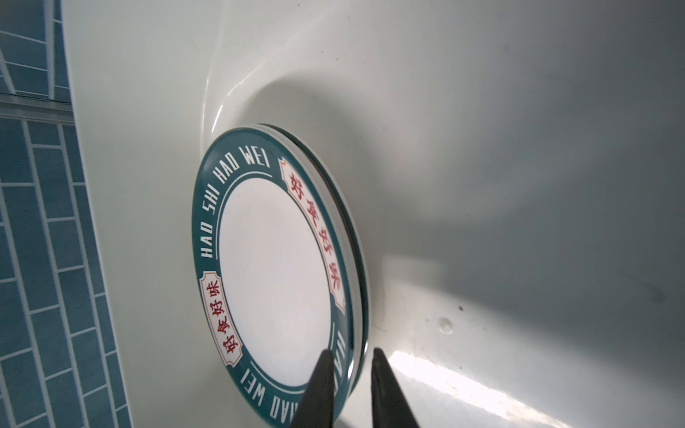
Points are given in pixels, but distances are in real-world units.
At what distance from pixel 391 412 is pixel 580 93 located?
97 mm

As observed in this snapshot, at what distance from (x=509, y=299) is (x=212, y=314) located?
0.204 meters

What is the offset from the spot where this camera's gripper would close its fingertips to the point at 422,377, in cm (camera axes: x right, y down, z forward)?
(3.5, 1.6, 1.5)

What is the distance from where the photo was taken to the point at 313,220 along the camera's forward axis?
0.345ft

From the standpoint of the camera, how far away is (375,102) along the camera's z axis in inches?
4.06

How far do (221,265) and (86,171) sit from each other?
103 millimetres

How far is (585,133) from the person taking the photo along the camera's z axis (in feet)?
0.220

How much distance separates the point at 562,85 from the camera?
6.9cm

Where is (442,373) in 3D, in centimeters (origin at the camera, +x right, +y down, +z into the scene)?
(4.2, 6.2, 10.4)

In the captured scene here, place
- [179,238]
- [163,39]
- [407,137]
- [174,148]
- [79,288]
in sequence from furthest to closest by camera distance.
[79,288] → [179,238] → [174,148] → [163,39] → [407,137]

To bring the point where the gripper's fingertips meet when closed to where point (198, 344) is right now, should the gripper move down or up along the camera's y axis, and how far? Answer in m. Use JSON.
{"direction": "down", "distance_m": 0.056}

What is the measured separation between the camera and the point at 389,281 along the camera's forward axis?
0.376ft

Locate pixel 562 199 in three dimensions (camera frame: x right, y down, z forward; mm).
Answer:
(65, -6, 72)

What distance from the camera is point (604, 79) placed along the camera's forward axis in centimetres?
6.4

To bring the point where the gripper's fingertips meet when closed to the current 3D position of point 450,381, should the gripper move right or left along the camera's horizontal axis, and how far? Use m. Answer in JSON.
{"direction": "right", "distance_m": 0.044}

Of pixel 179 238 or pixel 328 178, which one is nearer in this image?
pixel 328 178

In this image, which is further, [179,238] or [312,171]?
[179,238]

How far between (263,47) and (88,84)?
10.9cm

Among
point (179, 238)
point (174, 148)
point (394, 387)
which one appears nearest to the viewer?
point (394, 387)

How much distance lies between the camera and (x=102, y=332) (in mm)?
509

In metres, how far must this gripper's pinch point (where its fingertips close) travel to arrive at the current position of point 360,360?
0.018

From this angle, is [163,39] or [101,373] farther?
[101,373]

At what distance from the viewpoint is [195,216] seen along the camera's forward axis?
0.185 meters

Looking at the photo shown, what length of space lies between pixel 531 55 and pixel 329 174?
3.06 inches

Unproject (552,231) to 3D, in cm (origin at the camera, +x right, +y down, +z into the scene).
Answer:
(6.4, 0.3, 7.4)

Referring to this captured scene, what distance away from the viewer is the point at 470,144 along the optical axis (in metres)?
0.085

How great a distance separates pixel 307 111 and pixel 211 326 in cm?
17.3
